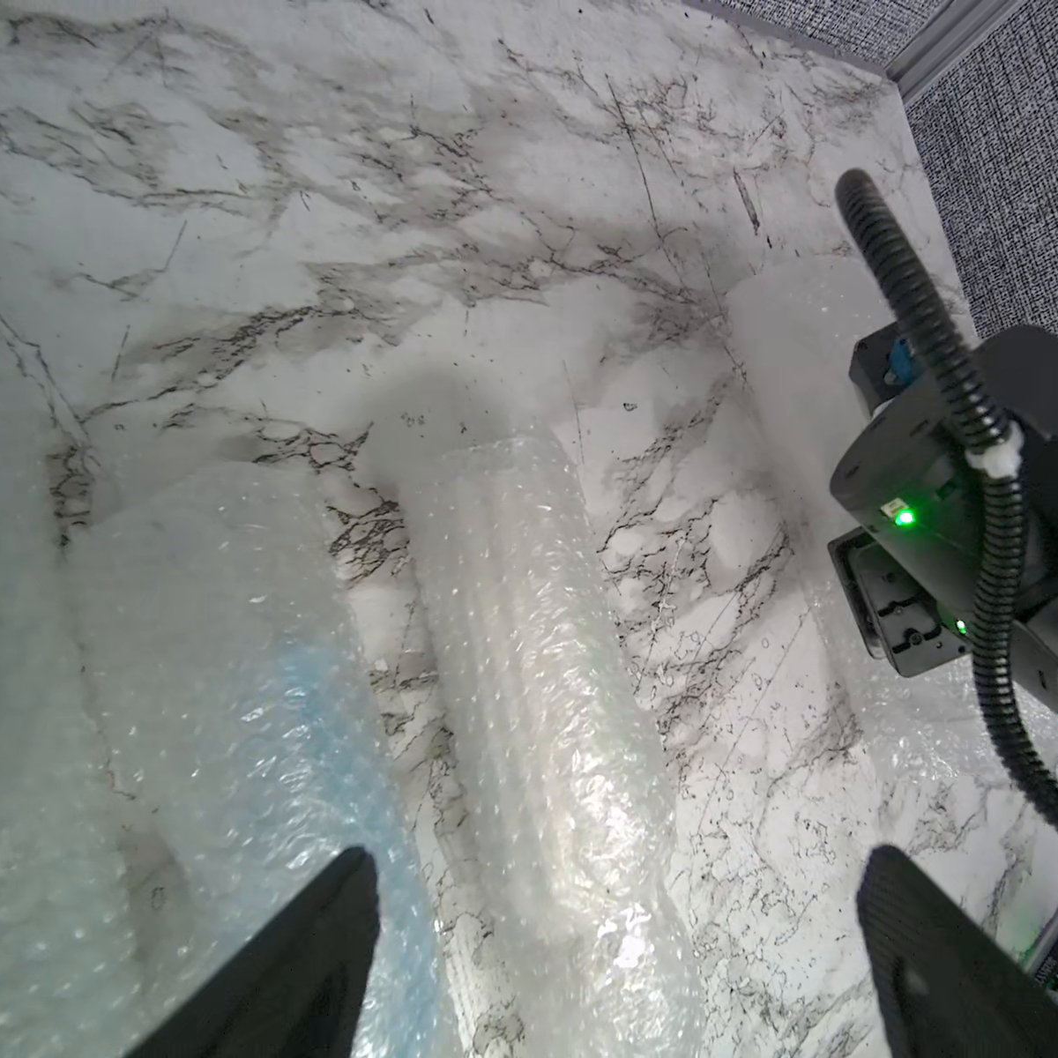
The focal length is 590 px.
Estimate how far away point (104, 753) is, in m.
0.162
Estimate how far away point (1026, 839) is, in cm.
45.3
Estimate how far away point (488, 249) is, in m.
0.304
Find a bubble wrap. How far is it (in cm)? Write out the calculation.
Position in the image: (559, 747)
Edges: (462, 779), (657, 735)
Apparent size = √((657 - 462)² + (779 - 735)²) = 200 px
Actual size ≈ 7.3 cm
Depth = focal length × actual size / apparent size = 590 × 7.3 / 200 = 21.5 cm
